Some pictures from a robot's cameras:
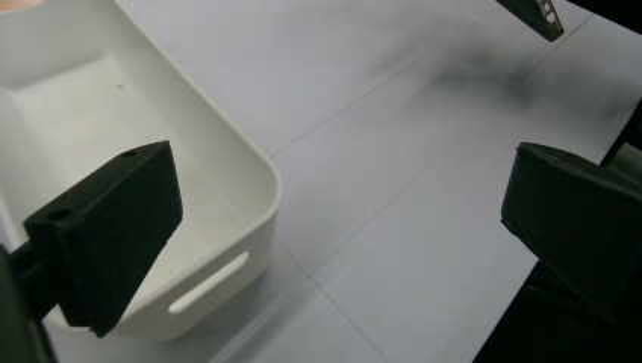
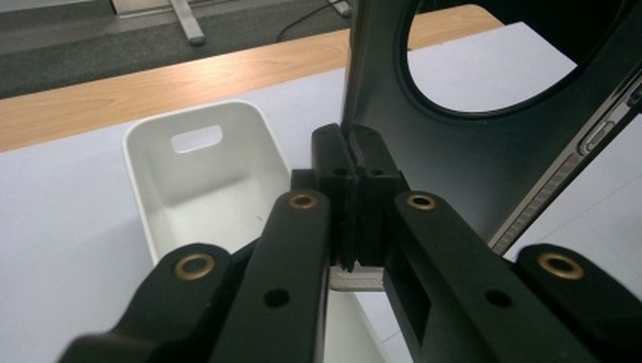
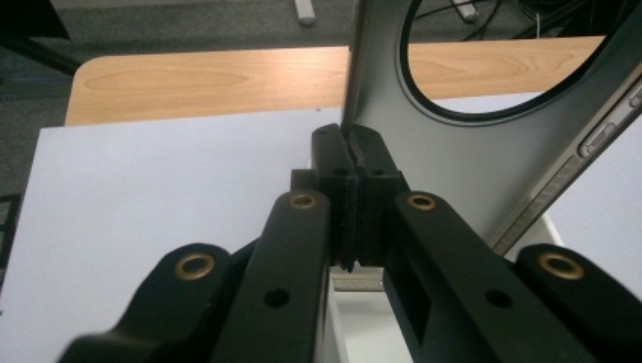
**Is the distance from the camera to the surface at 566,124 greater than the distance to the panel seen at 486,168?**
no

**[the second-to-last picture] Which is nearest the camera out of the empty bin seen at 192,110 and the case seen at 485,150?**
It's the case.

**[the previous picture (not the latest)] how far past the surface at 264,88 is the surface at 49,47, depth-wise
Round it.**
By about 0.85 m.

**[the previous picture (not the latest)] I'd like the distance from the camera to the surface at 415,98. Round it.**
Somewhere near 0.12 m.

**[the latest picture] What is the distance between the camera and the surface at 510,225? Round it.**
Depth: 0.17 m.

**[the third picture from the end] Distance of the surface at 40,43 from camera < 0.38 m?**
yes

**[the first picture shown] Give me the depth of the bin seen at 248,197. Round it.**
0.20 m or so.

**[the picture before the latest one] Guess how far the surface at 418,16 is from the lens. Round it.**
0.57 m, roughly.

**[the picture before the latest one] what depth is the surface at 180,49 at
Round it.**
1.35 m, roughly.

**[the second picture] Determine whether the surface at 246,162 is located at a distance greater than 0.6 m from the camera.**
no

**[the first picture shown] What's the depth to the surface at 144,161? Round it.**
The surface at 144,161 sits about 0.07 m away.

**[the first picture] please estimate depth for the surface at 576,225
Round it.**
Its depth is about 0.07 m.

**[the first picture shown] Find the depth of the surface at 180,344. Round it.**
Depth: 0.19 m.

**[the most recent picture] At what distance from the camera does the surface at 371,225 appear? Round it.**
That's 0.09 m.

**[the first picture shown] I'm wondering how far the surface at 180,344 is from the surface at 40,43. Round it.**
About 0.27 m apart.

